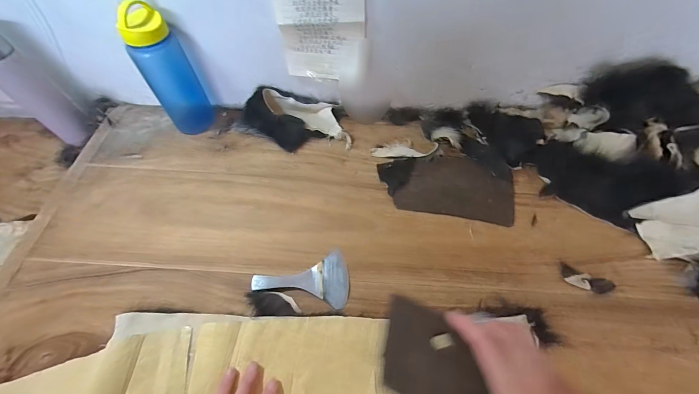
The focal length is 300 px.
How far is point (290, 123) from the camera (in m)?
0.56
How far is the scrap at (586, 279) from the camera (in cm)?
44.2
